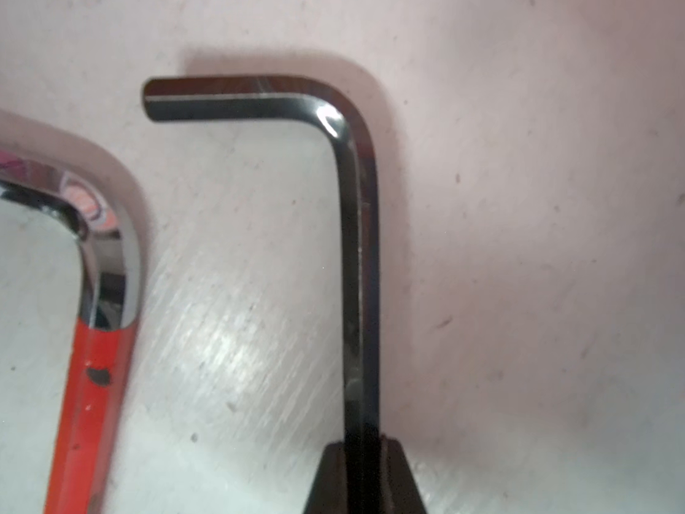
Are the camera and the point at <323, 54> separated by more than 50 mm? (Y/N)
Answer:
Y
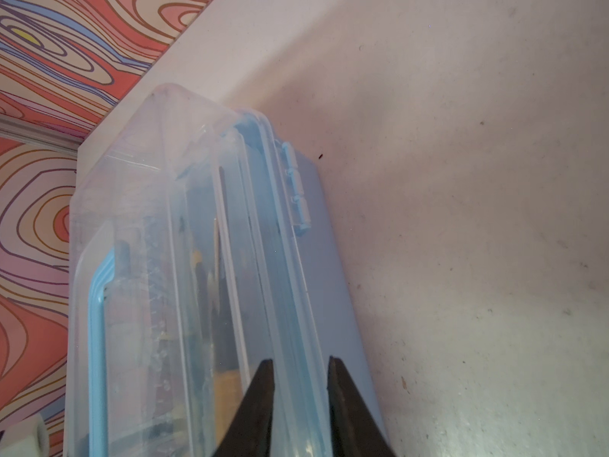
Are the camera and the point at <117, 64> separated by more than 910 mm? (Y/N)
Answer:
N
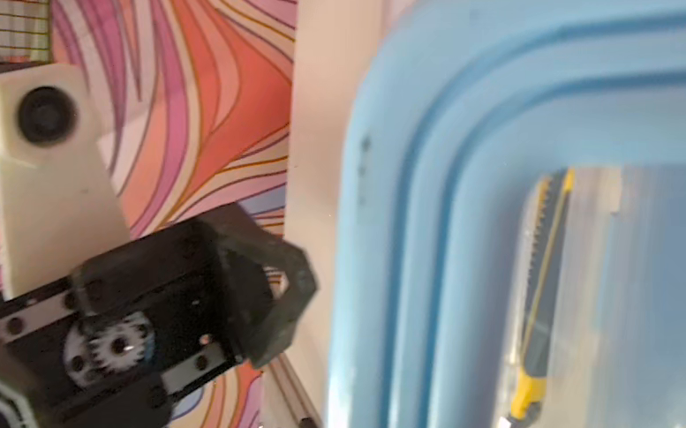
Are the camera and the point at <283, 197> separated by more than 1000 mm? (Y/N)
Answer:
N
